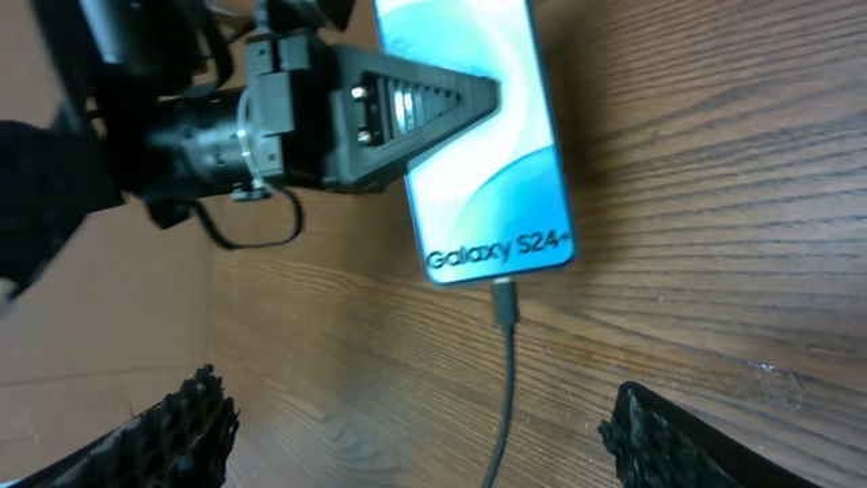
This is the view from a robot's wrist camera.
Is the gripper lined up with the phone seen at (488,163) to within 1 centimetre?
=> nope
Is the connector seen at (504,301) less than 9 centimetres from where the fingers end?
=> nope
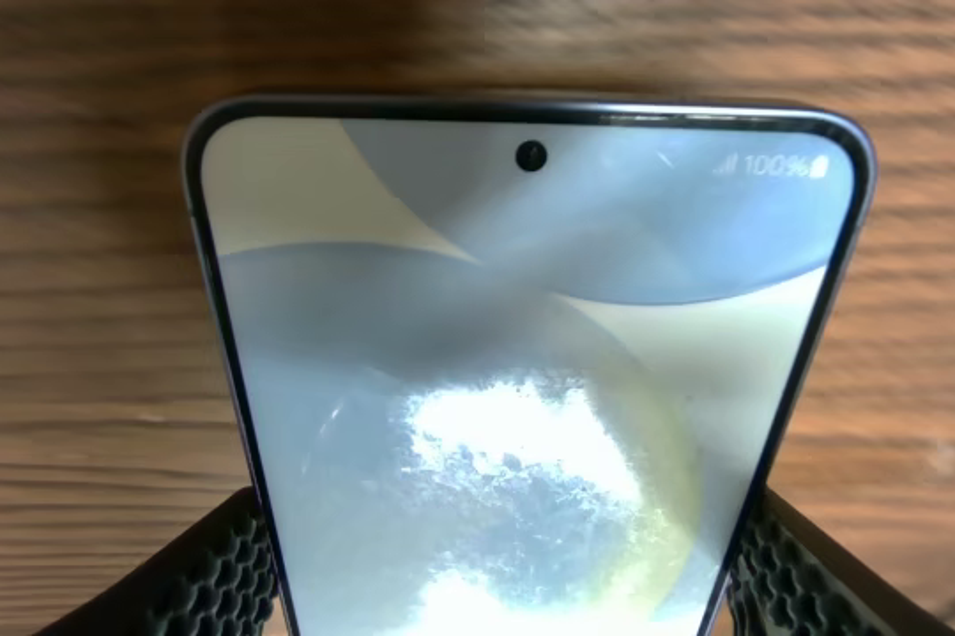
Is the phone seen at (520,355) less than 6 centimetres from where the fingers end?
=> yep
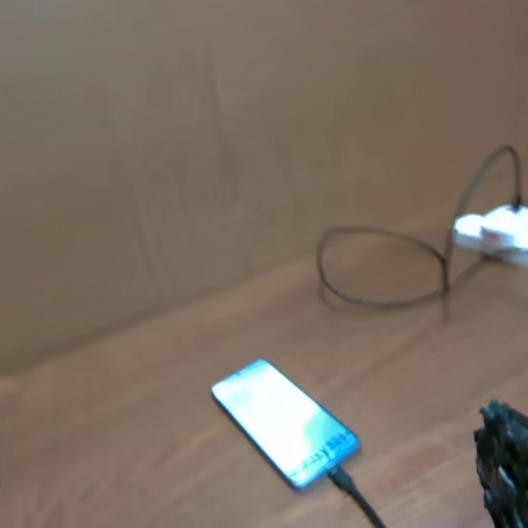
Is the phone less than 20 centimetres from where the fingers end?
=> nope
